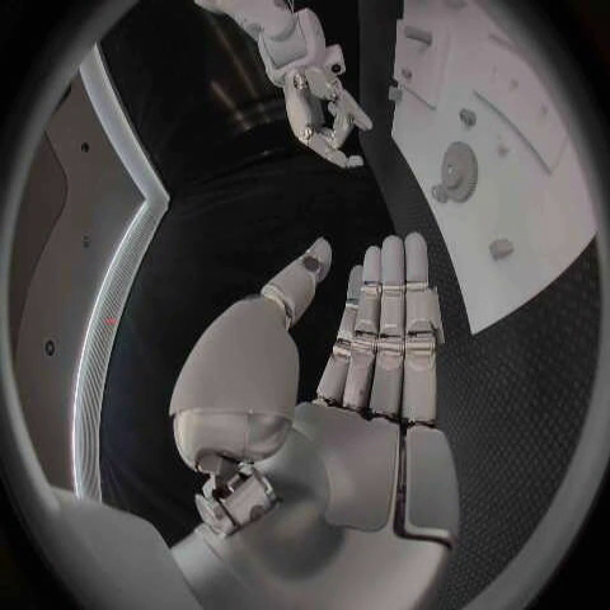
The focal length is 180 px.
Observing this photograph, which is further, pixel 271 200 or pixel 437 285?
pixel 271 200

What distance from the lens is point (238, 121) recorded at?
98.9 cm

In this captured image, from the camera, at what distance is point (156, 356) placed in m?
0.76

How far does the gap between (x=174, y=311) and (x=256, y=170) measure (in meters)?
1.10

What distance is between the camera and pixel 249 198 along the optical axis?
44.15 inches

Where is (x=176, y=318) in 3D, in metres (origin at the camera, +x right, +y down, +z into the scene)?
(-0.762, 0.065, 0.830)

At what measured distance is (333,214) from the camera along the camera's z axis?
0.94 meters

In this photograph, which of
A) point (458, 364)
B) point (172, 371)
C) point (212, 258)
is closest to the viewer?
point (458, 364)

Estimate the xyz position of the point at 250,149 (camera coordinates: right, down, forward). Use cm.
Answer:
(-48.1, -104.3, 119.6)

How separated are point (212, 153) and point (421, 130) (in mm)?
1607

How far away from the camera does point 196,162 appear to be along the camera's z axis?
1173 millimetres

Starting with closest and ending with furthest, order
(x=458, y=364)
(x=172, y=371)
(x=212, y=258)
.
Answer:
1. (x=458, y=364)
2. (x=172, y=371)
3. (x=212, y=258)

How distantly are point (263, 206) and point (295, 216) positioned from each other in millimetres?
257

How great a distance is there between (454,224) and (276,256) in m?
0.79

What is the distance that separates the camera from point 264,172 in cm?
124.3

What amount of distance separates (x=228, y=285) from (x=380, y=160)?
81.6cm

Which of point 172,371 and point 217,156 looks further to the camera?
point 217,156

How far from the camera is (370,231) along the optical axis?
33.89 inches

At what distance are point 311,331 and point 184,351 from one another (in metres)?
0.66

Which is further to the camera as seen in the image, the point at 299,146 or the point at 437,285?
the point at 299,146

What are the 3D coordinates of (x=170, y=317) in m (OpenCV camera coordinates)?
(-0.814, 0.061, 0.840)

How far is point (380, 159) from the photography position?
45.0 centimetres

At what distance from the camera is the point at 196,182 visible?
133.2 cm
